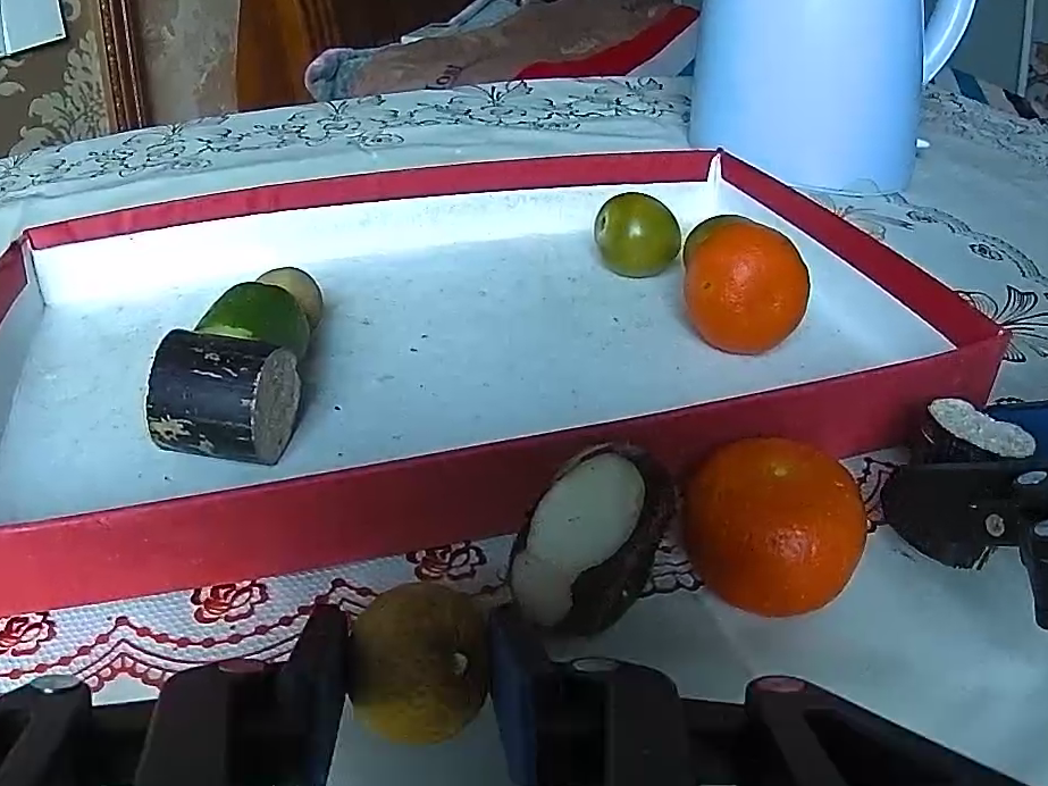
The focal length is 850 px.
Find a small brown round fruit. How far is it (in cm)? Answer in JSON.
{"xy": [419, 667], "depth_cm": 13.4}
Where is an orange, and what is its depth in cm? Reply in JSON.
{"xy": [745, 285], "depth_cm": 25.5}
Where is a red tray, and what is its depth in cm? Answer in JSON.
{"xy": [311, 513], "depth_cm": 18.5}
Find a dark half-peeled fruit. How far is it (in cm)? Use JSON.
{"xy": [592, 541], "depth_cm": 16.1}
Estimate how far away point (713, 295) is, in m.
0.261
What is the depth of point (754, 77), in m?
0.432
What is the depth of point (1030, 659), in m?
0.158
